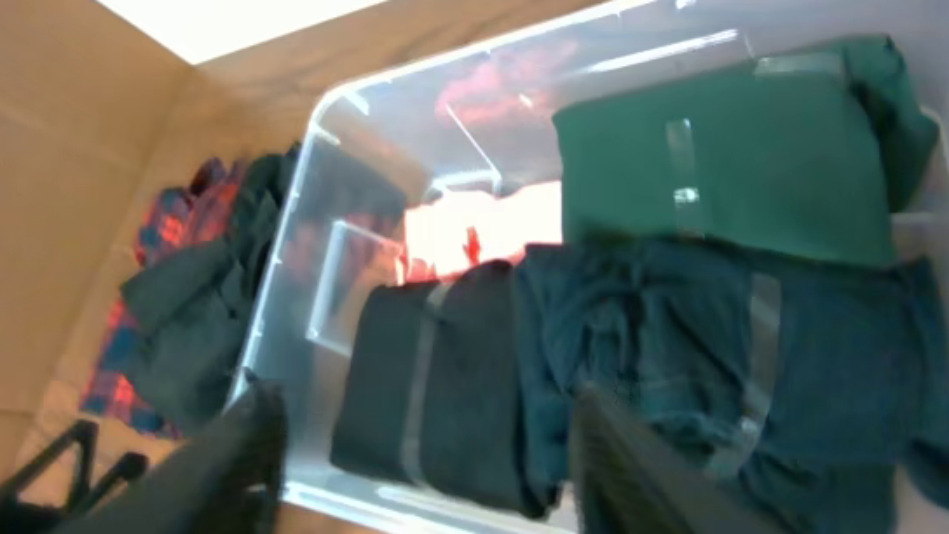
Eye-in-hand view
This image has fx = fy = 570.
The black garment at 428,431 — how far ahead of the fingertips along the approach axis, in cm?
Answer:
15.3cm along the approach axis.
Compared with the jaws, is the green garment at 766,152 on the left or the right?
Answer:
The answer is right.
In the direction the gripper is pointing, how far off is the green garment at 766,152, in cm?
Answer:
18.6cm.
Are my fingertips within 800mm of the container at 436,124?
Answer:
Yes
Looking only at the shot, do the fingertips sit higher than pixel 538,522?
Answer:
Yes.
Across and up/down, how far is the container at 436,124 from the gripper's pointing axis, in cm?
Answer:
Go 0.3cm right and 4.0cm down.
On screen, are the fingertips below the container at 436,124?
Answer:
Yes.
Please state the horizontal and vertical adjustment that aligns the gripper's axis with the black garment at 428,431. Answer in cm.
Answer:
Move the gripper 0.2cm left and 15.6cm down.
